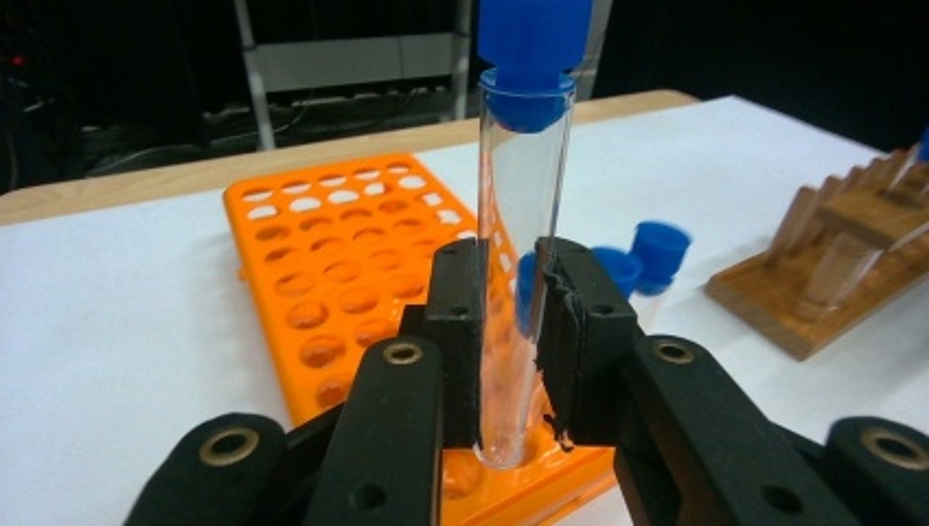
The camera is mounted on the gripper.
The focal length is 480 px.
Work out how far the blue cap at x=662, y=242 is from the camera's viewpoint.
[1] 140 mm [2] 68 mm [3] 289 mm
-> 1
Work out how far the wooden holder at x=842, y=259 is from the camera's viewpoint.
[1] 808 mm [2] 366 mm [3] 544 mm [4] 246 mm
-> 4
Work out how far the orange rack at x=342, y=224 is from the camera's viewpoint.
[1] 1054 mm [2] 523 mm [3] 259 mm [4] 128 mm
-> 3
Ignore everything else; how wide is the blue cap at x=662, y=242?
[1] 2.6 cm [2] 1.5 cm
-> 2
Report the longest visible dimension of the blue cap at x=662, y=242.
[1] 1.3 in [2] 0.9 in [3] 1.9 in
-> 2
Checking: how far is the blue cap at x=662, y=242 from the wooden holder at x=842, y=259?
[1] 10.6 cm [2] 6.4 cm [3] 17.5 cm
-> 3
